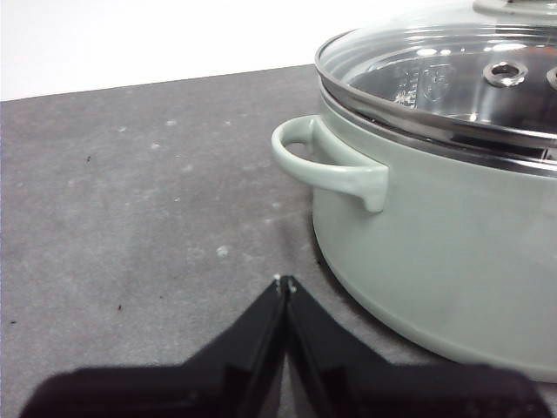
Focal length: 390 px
What's the range from the camera to the surface at x=484, y=84 in centimetres? No need to be exact. Spell it out.
Answer: Thirty-two centimetres.
For my depth test, please say which of the surface at x=87, y=210 and the surface at x=394, y=87 is the farther object.
Answer: The surface at x=87, y=210.
Which is the more distant of the surface at x=369, y=151 and the surface at x=365, y=273?
Answer: The surface at x=365, y=273.
